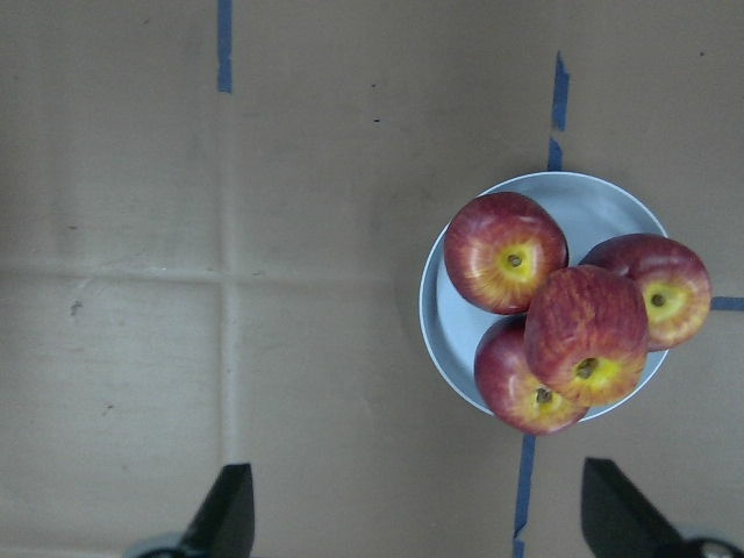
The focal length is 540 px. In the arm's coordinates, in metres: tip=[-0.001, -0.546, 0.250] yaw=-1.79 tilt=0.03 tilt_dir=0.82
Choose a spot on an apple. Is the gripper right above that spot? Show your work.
Apple: at (505, 243)
Where the gripper would land: (401, 326)
Error right in the picture ≈ 0.062 m
Error up in the picture ≈ 0.062 m
Picture right, in the arm's axes = (cos(yaw), sin(yaw)) = (cos(-1.79), sin(-1.79)) = (-0.217, -0.976)
Picture up, in the arm's axes = (-sin(yaw), cos(yaw)) = (0.976, -0.217)
Move = error right × picture right + error up × picture up = 0.062 × (-0.217, -0.976) + 0.062 × (0.976, -0.217) = (0.047, -0.074) m
Goal = tip + move = (-0.001, -0.546) + (0.047, -0.074) = (0.046, -0.620) m
Length of the move = √(0.047² + (-0.074)²) = 0.088 m
Lined up (within 0.02 m)? 0.088 ≥ 0.02, so no
